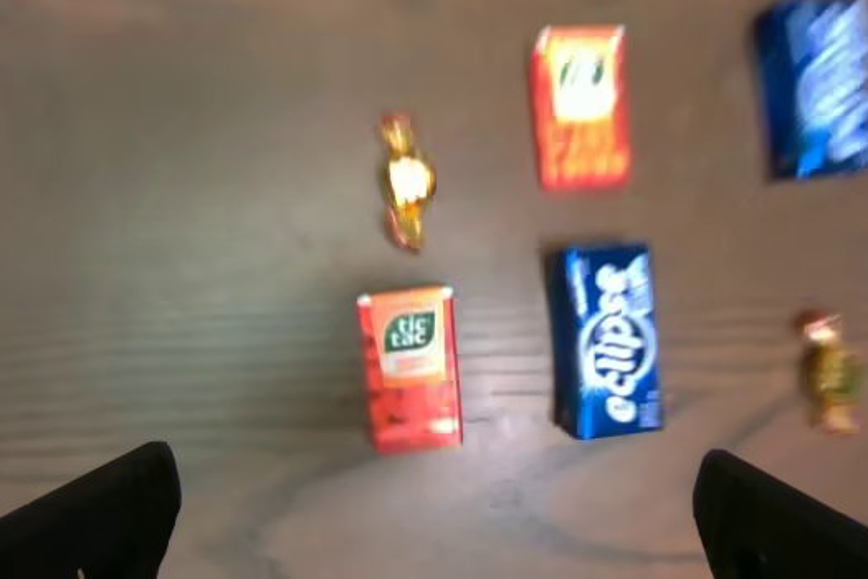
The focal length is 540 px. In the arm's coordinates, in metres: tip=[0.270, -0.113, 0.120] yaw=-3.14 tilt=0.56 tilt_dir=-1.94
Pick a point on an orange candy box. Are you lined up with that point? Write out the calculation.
Orange candy box: pixel (409, 368)
Spot straight below the gripper: (377, 388)
Offset right in the image ≈ 0.012 m
Offset up in the image ≈ 0.009 m
Image right, in the arm's axes = (cos(yaw), sin(yaw)) = (cos(-3.14), sin(-3.14)) = (-1.000, -0.002)
Image up, in the arm's axes = (-sin(yaw), cos(yaw)) = (0.002, -1.000)
Move = offset right * image right + offset up * image up = 0.012 * (-1.000, -0.002) + 0.009 * (0.002, -1.000) = (-0.012, -0.009) m
Goal = tip + move = (0.270, -0.113) + (-0.012, -0.009) = (0.258, -0.122) m
Distance to move = sqrt((-0.012)^2 + (-0.009)^2) = 0.015 m
Lined up (within 0.02 m)? 0.015 < 0.02, so yes
